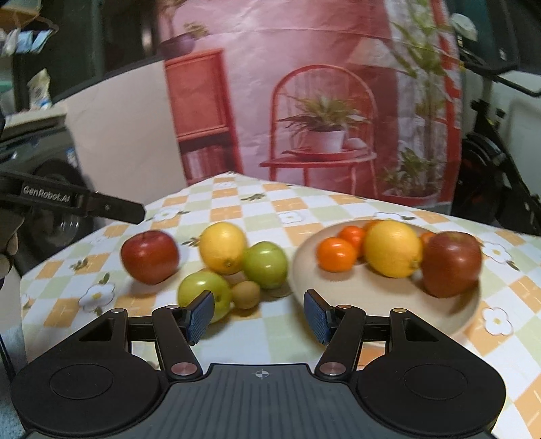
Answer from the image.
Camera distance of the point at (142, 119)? Around 102 cm.
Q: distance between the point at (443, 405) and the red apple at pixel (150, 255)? Around 26 cm.
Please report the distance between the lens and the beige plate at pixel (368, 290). Around 22 cm.
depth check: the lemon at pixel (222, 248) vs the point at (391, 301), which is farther The lemon at pixel (222, 248).
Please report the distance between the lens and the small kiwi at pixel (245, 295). Around 22 cm.
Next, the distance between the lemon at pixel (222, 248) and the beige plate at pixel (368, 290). Around 15 cm.
